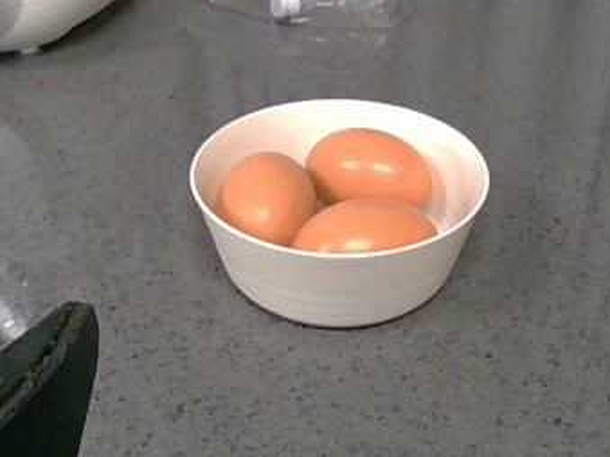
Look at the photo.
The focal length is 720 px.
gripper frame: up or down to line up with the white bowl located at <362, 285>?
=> down
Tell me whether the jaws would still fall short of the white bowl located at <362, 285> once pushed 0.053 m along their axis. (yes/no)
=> yes
